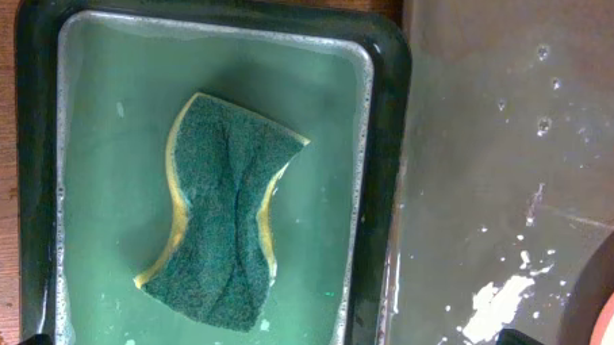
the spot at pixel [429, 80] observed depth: 280 mm
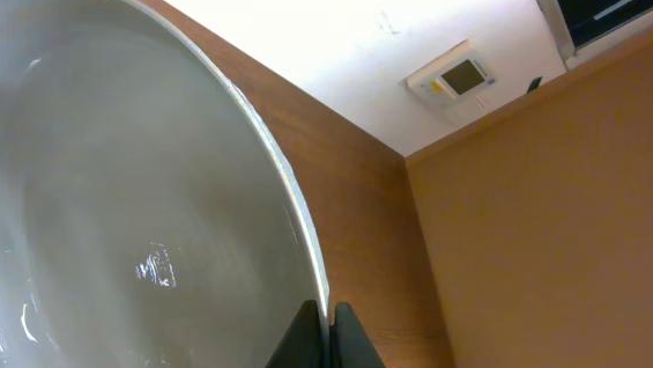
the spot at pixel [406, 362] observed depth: 568 mm
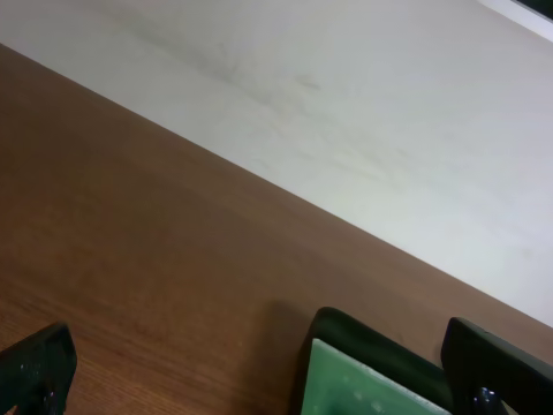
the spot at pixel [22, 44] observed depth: 616 mm
